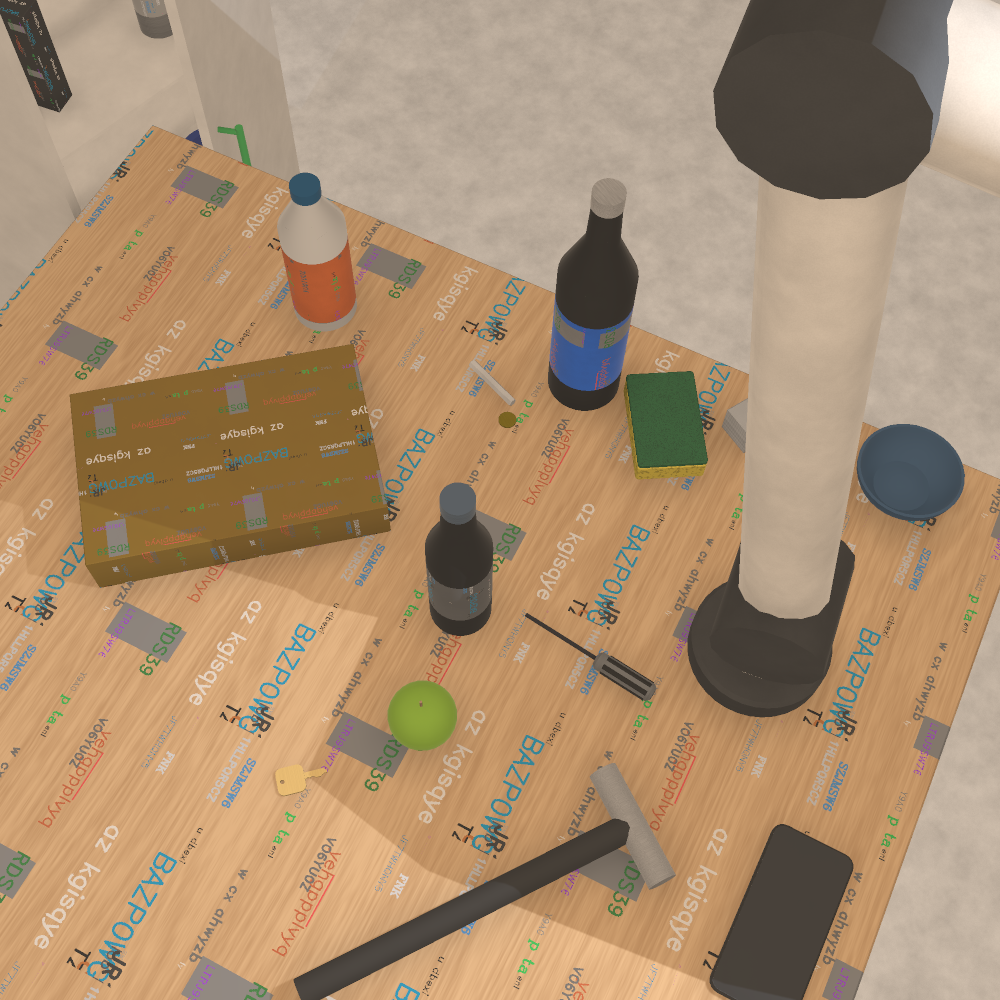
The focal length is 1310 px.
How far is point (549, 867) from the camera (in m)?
1.134
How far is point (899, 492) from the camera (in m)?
1.329
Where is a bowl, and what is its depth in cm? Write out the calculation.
Position in the image: (910, 472)
Opposite edges: (911, 424), (911, 520)
Apparent size = 520 − 424 = 96 px
Real size ≈ 9.9 cm
Distance = focal length × real size / apparent size = 1310 × 9.9 / 96 = 135.1 cm
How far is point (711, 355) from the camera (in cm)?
245.6
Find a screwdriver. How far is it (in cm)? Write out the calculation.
Position in the image: (611, 668)
Opposite edges: (525, 614), (653, 694)
Apparent size = √((653 − 525)² + (694 − 614)²) = 151 px
Real size ≈ 14.3 cm
Distance = focal length × real size / apparent size = 1310 × 14.3 / 151 = 124.1 cm
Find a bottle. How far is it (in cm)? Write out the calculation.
Position in the image: (459, 564)
Opposite edges: (426, 559), (492, 559)
Apparent size = 492 − 426 = 66 px
Real size ≈ 5.7 cm
Distance = focal length × real size / apparent size = 1310 × 5.7 / 66 = 113.1 cm
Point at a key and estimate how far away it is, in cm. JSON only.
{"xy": [294, 779], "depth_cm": 118.7}
